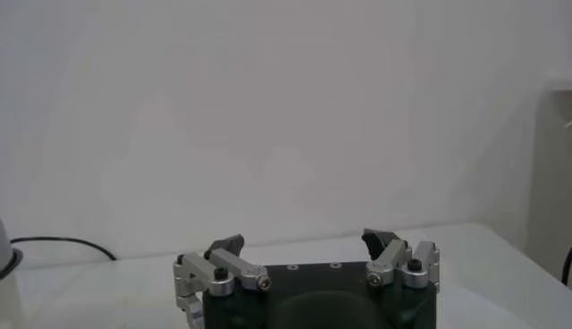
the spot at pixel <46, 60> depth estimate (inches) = 20.8
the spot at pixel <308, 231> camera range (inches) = 22.2
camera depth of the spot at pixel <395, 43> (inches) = 18.3
